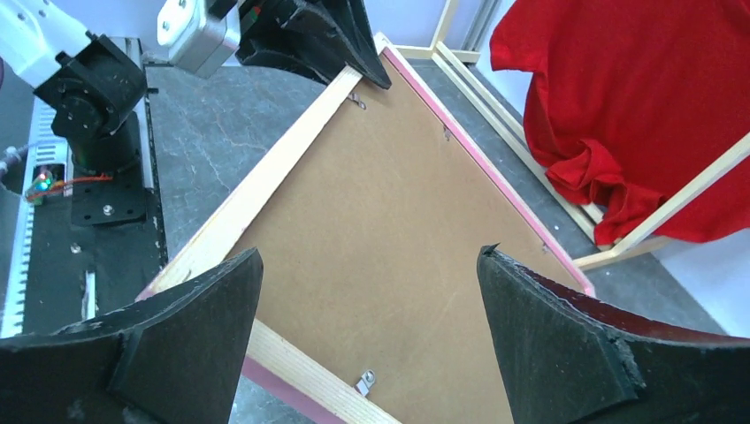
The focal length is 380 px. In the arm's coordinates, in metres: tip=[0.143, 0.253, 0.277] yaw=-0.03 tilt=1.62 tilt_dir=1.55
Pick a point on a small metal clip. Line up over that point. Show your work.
Small metal clip: pixel (363, 386)
Spot straight below the gripper: (336, 333)
Error right in the image ≈ 0.018 m
Error up in the image ≈ -0.021 m
Image right, in the arm's axes = (cos(yaw), sin(yaw)) = (cos(-0.03), sin(-0.03)) = (1.000, -0.030)
Image up, in the arm's axes = (-sin(yaw), cos(yaw)) = (0.030, 1.000)
Move = error right × image right + error up × image up = 0.018 × (1.000, -0.030) + (-0.021) × (0.030, 1.000) = (0.017, -0.022) m
Goal = tip + move = (0.143, 0.253) + (0.017, -0.022) = (0.160, 0.231) m
Length of the move = √(0.017² + (-0.022)²) = 0.028 m
Lined up before the move (within 0.02 m)? 0.028 ≥ 0.02, so no
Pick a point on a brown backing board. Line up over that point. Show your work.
Brown backing board: pixel (381, 215)
Spot straight below the gripper: (336, 333)
Error right in the image ≈ 0.027 m
Error up in the image ≈ 0.094 m
Image right, in the arm's axes = (cos(yaw), sin(yaw)) = (cos(-0.03), sin(-0.03)) = (1.000, -0.030)
Image up, in the arm's axes = (-sin(yaw), cos(yaw)) = (0.030, 1.000)
Move = error right × image right + error up × image up = 0.027 × (1.000, -0.030) + 0.094 × (0.030, 1.000) = (0.030, 0.093) m
Goal = tip + move = (0.143, 0.253) + (0.030, 0.093) = (0.173, 0.346) m
Length of the move = √(0.030² + 0.093²) = 0.098 m
Lined up before the move (within 0.02 m)? 0.098 ≥ 0.02, so no
